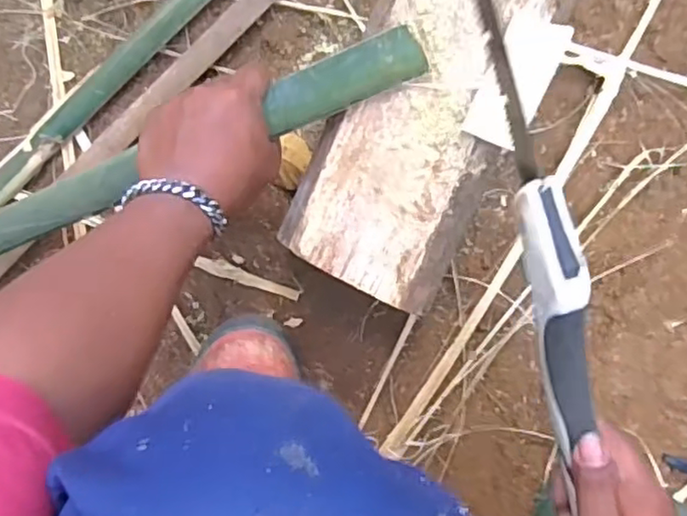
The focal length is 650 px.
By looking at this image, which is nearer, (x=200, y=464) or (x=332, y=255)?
(x=200, y=464)

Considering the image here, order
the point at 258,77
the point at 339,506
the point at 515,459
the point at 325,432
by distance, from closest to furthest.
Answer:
the point at 339,506 → the point at 325,432 → the point at 258,77 → the point at 515,459

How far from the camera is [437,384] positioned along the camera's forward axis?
606mm

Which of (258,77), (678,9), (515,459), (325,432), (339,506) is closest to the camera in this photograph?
(339,506)

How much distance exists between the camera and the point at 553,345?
426 mm

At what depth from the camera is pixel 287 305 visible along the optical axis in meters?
0.61

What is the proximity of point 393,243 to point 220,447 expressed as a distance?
27.8 cm

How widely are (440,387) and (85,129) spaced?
0.41 m

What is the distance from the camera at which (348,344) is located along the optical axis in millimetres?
616

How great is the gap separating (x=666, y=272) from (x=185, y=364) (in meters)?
0.43

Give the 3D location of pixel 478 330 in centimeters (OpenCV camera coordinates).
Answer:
(11.8, 6.5, 60.5)

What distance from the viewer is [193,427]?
222 millimetres

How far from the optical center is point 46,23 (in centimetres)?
58.4

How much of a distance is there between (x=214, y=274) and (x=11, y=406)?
14.29 inches

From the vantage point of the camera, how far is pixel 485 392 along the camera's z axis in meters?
0.62

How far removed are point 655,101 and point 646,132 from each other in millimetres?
26

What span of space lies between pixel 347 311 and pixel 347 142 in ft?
0.64

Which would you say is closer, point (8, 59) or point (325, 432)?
point (325, 432)

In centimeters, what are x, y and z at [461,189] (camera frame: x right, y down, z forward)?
(8.2, -4.9, 47.4)

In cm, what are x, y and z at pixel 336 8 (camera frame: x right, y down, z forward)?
(-0.8, -22.6, 59.1)

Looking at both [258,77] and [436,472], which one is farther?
[436,472]

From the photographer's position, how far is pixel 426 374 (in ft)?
2.00

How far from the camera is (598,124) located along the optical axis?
0.58 meters
